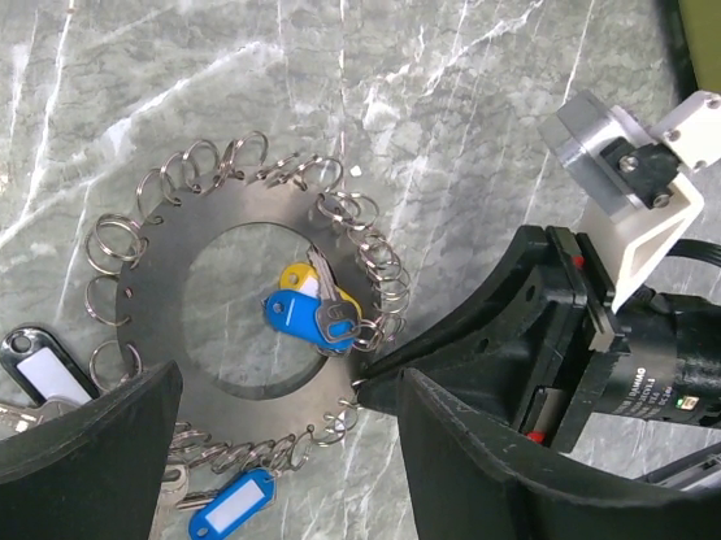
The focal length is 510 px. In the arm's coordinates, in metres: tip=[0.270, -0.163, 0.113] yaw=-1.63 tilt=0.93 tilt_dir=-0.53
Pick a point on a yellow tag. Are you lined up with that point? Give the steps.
Yellow tag: at (298, 278)
Where the gripper would land if it went straight down: (181, 335)
Gap right in the image ~ 0.058 m
Gap up in the image ~ 0.026 m
Image right, in the arm's axes = (cos(yaw), sin(yaw)) = (cos(-1.63), sin(-1.63)) = (-0.059, -0.998)
Image up, in the arm's axes = (-sin(yaw), cos(yaw)) = (0.998, -0.059)
Move = gap right * image right + gap up * image up = 0.058 * (-0.059, -0.998) + 0.026 * (0.998, -0.059) = (0.023, -0.059) m
Goal = tip + move = (0.270, -0.163) + (0.023, -0.059) = (0.293, -0.222) m
Length of the move = sqrt(0.023**2 + (-0.059)**2) = 0.063 m
Lined up (within 0.02 m)? 0.063 >= 0.02, so no
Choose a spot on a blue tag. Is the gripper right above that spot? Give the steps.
Blue tag: at (251, 492)
Where the gripper would land if it went straight down: (181, 335)
Gap right in the image ~ 0.034 m
Gap up in the image ~ -0.084 m
Image right, in the arm's axes = (cos(yaw), sin(yaw)) = (cos(-1.63), sin(-1.63)) = (-0.059, -0.998)
Image up, in the arm's axes = (-sin(yaw), cos(yaw)) = (0.998, -0.059)
Move = gap right * image right + gap up * image up = 0.034 * (-0.059, -0.998) + (-0.084) * (0.998, -0.059) = (-0.086, -0.029) m
Goal = tip + move = (0.270, -0.163) + (-0.086, -0.029) = (0.184, -0.192) m
Length of the move = sqrt((-0.086)**2 + (-0.029)**2) = 0.091 m
Lined up (within 0.02 m)? 0.091 >= 0.02, so no
